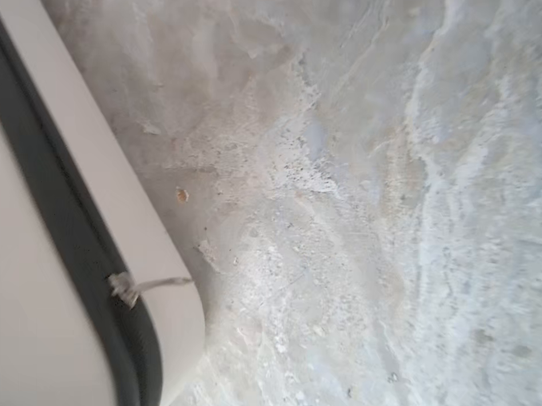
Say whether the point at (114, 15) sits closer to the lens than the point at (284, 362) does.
No

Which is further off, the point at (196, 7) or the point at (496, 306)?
Probably the point at (196, 7).

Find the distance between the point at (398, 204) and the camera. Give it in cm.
The point at (398, 204) sits about 22.4 centimeters away.

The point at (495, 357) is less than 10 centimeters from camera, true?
No

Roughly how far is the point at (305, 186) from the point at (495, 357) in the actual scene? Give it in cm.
That's roughly 11.0 centimeters.

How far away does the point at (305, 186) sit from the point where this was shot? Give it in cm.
23.6 centimeters or so.

